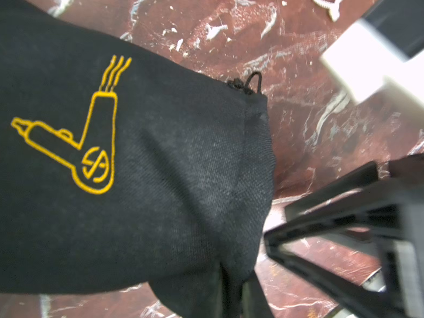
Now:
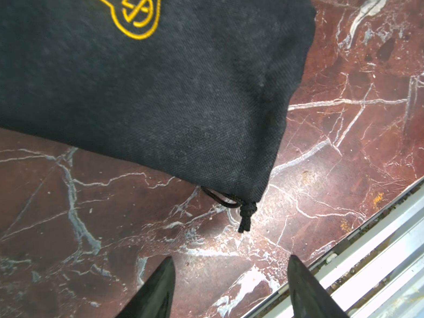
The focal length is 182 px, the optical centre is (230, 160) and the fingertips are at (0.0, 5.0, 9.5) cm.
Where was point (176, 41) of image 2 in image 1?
[136, 192]
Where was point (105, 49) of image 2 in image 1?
[64, 211]
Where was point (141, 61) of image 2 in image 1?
[103, 216]
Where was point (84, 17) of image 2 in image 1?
[47, 184]
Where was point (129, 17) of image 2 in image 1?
[88, 174]
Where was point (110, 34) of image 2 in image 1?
[72, 194]
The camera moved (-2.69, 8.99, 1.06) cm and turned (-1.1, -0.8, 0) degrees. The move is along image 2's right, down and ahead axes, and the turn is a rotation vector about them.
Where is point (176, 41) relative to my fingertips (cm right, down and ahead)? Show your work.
Same point in image 1: (136, 192)
Lens distortion: small
Without the rotation = (136, 192) rotated by (1.1, 0.8, 0) degrees = (139, 188)
Disparity in y = 188 - 41 = 147 px
Pixels from centre = 188 - 160 = 28 px
Depth = (focal length * move down - pixels from centre * move ahead) / disparity = (182 * 8.99 - 28 * 1.06) / 147 = (1636.18 - 29.68) / 147 = 1606.5 / 147 = 10.9 cm
Right of the camera ≈ -3.3 cm
Down from the camera ≈ -6.6 cm
From the fingertips = (right, down, depth) - fingertips = (-3.3, -6.6, 10.9) - (0.0, 5.0, 9.5) = (-3.3, -11.6, 1.4) cm
Would the fingertips close on that exact spot? no
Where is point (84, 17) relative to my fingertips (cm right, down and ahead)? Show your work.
Same point in image 1: (47, 184)
Lens distortion: small
Without the rotation = (47, 184) rotated by (1.1, 0.8, 0) degrees = (52, 180)
Disparity in y = 180 - 17 = 163 px
Pixels from centre = 180 - 160 = 20 px
Depth = (focal length * move down - pixels from centre * move ahead) / disparity = (182 * 8.99 - 20 * 1.06) / 163 = (1636.18 - 21.2) / 163 = 1614.98 / 163 = 9.9 cm
Right of the camera ≈ -8.0 cm
Down from the camera ≈ -7.3 cm
From the fingertips = (right, down, depth) - fingertips = (-8.0, -7.3, 9.9) - (0.0, 5.0, 9.5) = (-8.0, -12.3, 0.4) cm
Would the fingertips close on that exact spot? no
